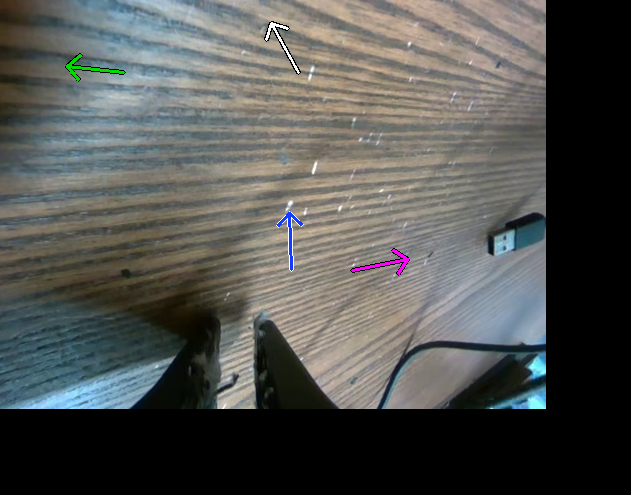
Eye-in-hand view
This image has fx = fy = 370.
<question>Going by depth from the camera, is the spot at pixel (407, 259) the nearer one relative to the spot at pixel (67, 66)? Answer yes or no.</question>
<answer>no</answer>
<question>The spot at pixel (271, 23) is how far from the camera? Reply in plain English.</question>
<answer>I'd estimate 6.4cm.</answer>
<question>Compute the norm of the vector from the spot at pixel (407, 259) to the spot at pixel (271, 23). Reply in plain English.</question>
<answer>I get 11.3cm.</answer>
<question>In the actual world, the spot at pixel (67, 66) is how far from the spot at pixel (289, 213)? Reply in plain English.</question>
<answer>Roughly 5.8cm.</answer>
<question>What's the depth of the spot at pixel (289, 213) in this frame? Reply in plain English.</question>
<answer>Roughly 9.1cm.</answer>
